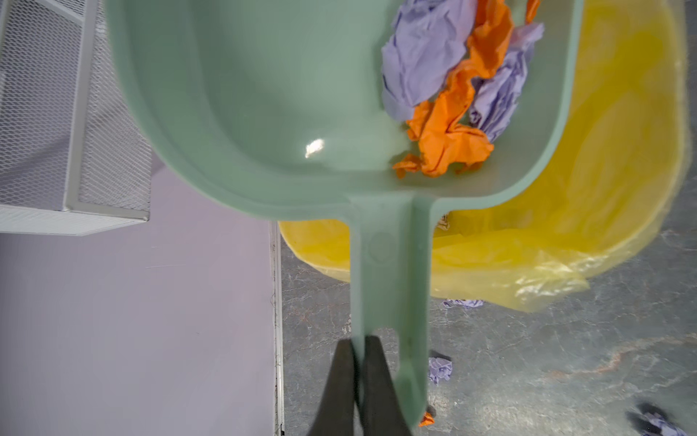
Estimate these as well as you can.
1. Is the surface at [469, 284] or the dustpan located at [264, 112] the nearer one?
the dustpan located at [264, 112]
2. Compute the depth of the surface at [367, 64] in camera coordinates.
approx. 102 mm
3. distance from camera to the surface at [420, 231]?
approx. 86 mm
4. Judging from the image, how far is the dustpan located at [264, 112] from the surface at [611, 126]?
approx. 181 mm
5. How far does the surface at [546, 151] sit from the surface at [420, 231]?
approx. 58 mm
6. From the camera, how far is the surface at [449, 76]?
approx. 108 mm
